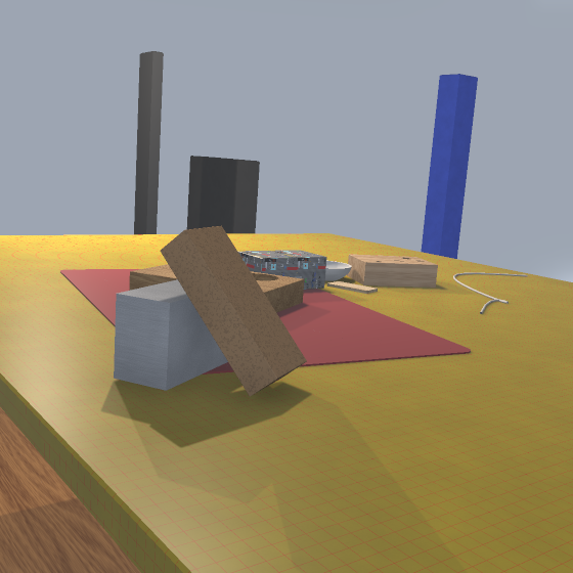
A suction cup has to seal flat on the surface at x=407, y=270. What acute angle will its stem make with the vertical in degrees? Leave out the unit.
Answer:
90
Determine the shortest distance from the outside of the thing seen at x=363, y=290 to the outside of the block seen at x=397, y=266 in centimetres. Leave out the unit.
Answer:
3
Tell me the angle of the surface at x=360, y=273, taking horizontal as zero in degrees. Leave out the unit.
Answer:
89
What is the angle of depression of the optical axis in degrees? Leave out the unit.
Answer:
10
